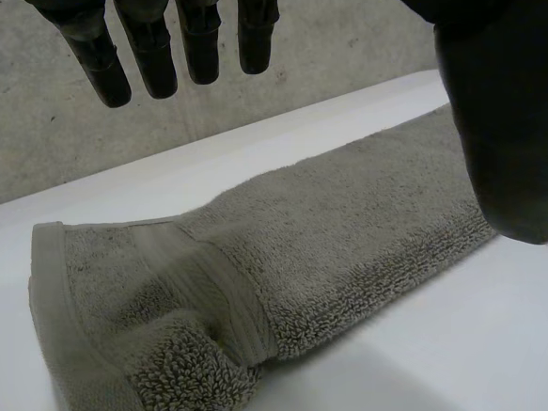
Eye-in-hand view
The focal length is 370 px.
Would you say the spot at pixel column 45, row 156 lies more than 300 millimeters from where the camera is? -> Yep.
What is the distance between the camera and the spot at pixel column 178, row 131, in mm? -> 665 millimeters.
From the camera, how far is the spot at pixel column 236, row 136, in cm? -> 65.8 centimeters.
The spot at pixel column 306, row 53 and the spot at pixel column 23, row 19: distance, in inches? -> 19.6 inches.
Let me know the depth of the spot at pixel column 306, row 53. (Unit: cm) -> 76.9 centimeters.
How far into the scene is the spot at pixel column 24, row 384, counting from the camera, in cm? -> 20.4 centimeters.
